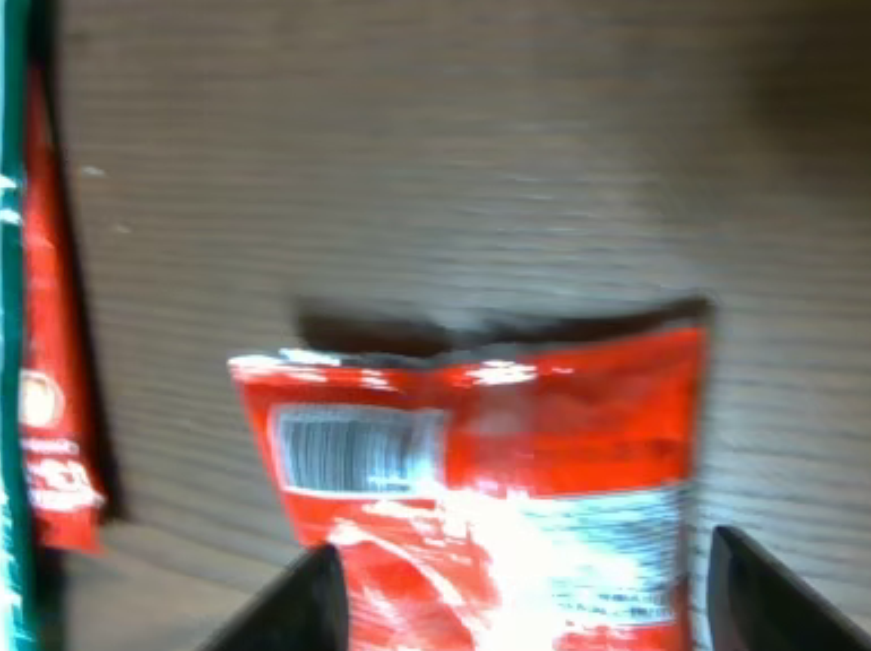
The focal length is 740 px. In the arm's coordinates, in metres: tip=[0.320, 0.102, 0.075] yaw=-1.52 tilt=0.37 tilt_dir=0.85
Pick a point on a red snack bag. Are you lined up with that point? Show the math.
Red snack bag: pixel (487, 471)
Spot straight below the gripper: (589, 449)
Error right in the picture ≈ -0.021 m
Error up in the picture ≈ -0.006 m
Picture right, in the arm's axes = (cos(yaw), sin(yaw)) = (cos(-1.52), sin(-1.52)) = (0.051, -0.999)
Picture up, in the arm's axes = (-sin(yaw), cos(yaw)) = (0.999, 0.051)
Move = error right × picture right + error up × picture up = -0.021 × (0.051, -0.999) + (-0.006) × (0.999, 0.051) = (-0.007, 0.021) m
New position = tip + move = (0.320, 0.102) + (-0.007, 0.021) = (0.313, 0.123) m
Length of the move = √((-0.007)² + 0.021²) = 0.022 m
Lined up (within 0.02 m)? 0.022 ≥ 0.02, so no
